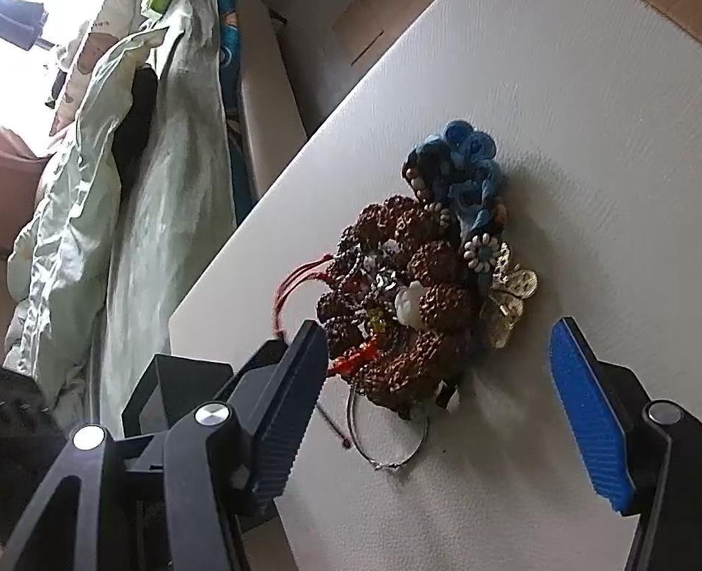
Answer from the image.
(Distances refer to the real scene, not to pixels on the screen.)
How far is pixel (569, 485) away from pixel (315, 243)?
193mm.
Depth-wise, which is further back, pixel (561, 264) or pixel (296, 66)?
Pixel (296, 66).
Say the depth of pixel (315, 243).
272mm.
